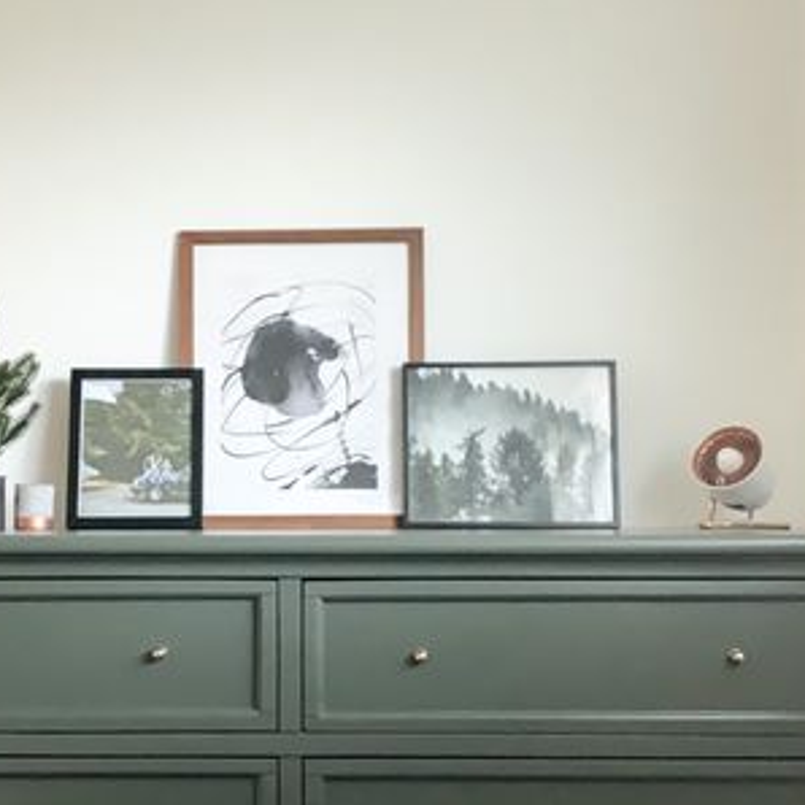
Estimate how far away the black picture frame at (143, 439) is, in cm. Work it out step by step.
Edge pixels: (134, 369), (134, 530)
True span ~ 31.8 cm
Span in the image = 530 - 369 = 161 px
Focal length ~ 1210 px
Depth = focal length * true span / span in the image = 1210 * 31.8 / 161 = 239.0 cm
